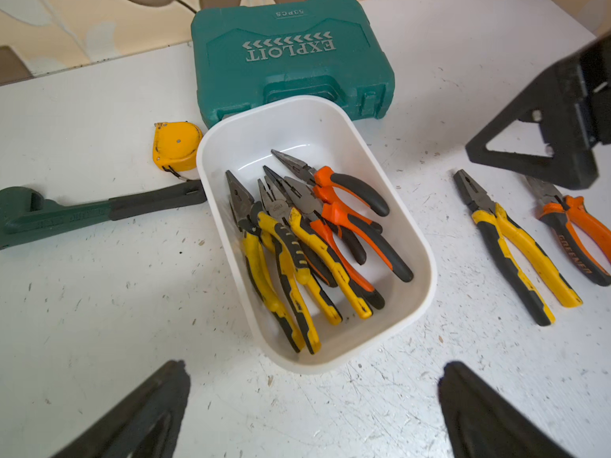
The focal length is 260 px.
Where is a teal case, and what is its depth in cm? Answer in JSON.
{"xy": [272, 53], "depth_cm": 33.8}
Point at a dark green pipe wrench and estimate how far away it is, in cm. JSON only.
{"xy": [25, 218], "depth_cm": 27.2}
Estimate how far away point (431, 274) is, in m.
0.22
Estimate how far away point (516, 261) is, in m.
0.30
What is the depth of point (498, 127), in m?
0.19
